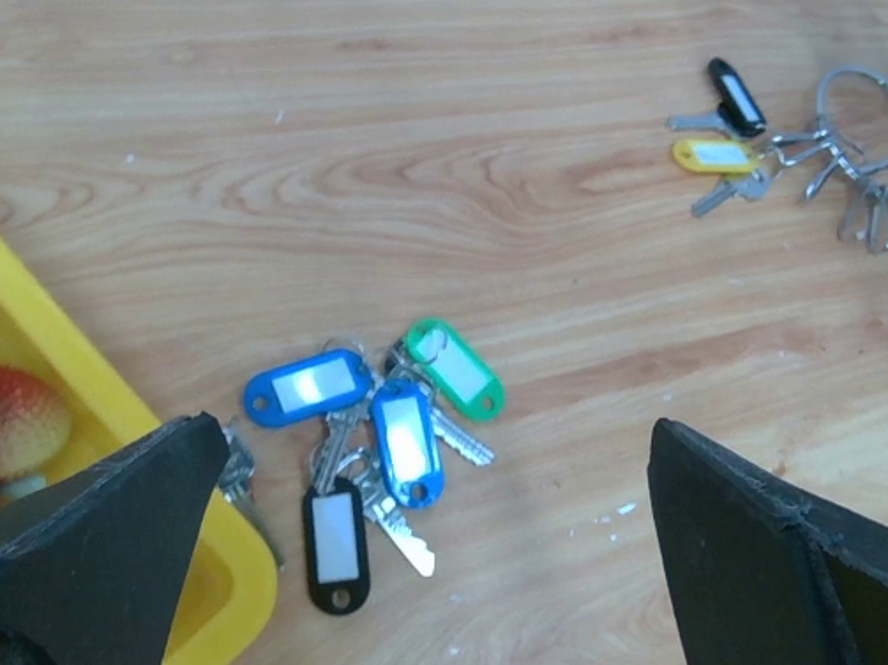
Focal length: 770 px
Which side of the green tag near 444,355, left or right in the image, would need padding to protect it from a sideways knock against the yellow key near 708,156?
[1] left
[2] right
2
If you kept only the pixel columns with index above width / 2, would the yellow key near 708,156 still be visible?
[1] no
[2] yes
2
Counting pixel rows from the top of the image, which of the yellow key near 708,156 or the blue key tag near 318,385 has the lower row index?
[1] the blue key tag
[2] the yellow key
2
